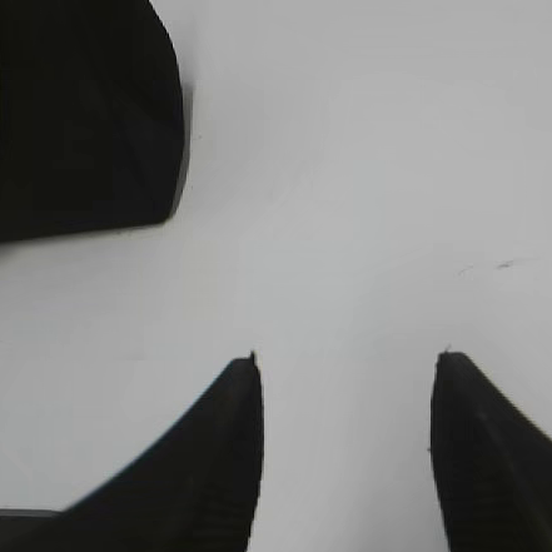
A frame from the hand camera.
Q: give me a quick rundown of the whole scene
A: Wrist view looking at a mostly bare, pale grey-white surface with a few faint dark marks on the right. A black object is cut off by the frame at the upper left. Two dark gripper fingers come in from the bottom, with nothing visible between them.
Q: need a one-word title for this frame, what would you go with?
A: Monochrome
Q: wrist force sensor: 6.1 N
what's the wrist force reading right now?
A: 6.1 N
Q: Sideways, where's the spot located at (79, 113) compared to the fingertips? Report lengths in mm. A rough figure will do. Digits only. Positive means right.
A: -145
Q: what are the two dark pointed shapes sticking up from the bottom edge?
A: the gripper's fingers
